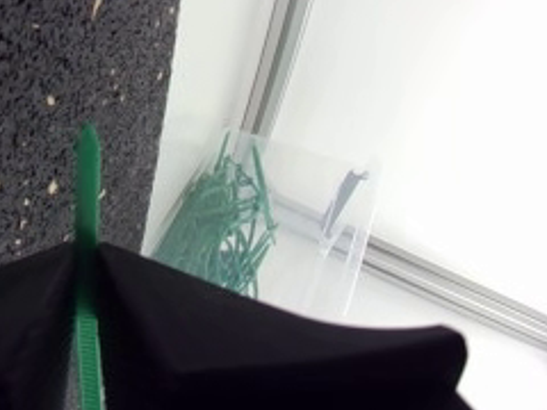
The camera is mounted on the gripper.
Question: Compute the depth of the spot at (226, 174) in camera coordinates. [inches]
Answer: about 20.2 inches

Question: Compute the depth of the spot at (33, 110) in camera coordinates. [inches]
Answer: about 5.0 inches

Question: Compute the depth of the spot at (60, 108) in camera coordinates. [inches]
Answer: about 5.6 inches

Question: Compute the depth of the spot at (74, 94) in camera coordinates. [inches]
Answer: about 5.8 inches

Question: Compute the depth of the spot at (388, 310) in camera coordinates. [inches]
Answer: about 32.2 inches

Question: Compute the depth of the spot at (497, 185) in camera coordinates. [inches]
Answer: about 27.6 inches

